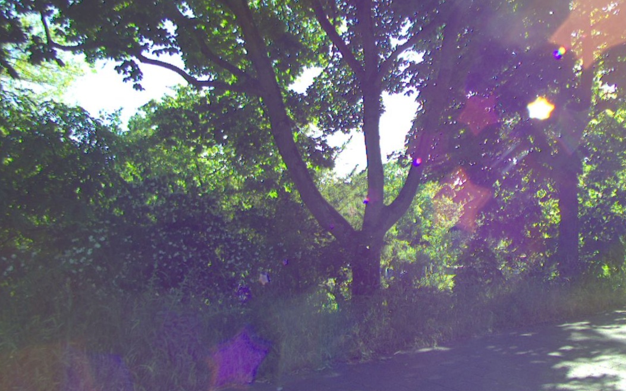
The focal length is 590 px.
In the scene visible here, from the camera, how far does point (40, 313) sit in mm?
5691

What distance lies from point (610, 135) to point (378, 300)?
10537 mm

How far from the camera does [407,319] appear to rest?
6902 mm

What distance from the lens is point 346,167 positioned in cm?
1728

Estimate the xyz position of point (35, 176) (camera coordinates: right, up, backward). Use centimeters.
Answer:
(-352, 23, -747)

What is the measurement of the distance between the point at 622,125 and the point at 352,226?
784 centimetres

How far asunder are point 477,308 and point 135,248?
4805 mm

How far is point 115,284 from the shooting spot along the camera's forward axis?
7139 millimetres

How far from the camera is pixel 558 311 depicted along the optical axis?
9.16 m

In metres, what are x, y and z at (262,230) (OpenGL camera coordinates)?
(-0.83, -0.55, -9.58)

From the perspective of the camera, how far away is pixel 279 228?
9690mm

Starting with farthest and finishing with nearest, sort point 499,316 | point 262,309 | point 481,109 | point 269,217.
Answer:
point 481,109
point 269,217
point 499,316
point 262,309

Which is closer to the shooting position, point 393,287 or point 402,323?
point 402,323

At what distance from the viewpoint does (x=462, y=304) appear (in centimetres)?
841

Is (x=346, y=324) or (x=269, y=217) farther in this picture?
(x=269, y=217)

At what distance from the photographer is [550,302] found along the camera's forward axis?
365 inches

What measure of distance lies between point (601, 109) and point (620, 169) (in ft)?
13.5

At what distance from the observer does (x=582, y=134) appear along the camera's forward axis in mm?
13707

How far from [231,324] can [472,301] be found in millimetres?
3955

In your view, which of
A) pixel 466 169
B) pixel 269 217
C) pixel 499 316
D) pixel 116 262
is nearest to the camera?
pixel 116 262

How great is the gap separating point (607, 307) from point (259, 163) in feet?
24.5

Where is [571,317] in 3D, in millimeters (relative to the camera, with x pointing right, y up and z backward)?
(3938, -1803, -8971)

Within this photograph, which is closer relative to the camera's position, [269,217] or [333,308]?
[333,308]
